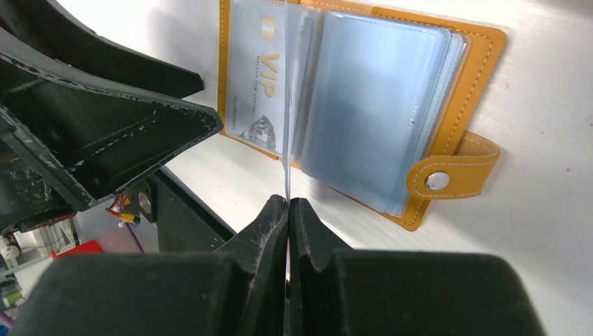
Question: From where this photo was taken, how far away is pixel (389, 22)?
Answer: approximately 0.132 metres

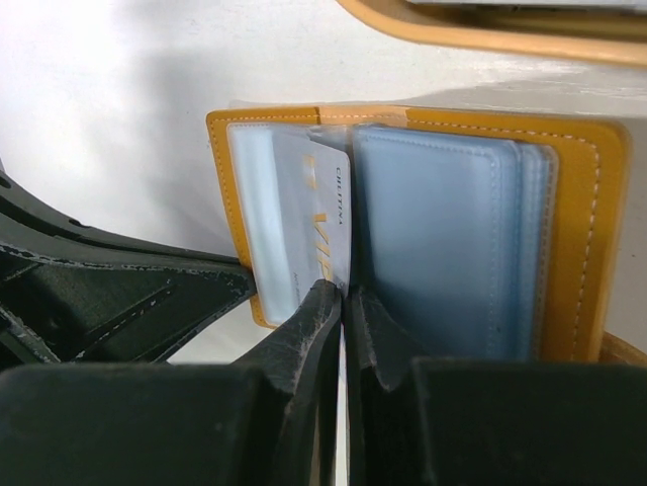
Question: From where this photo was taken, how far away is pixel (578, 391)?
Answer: approximately 0.031 metres

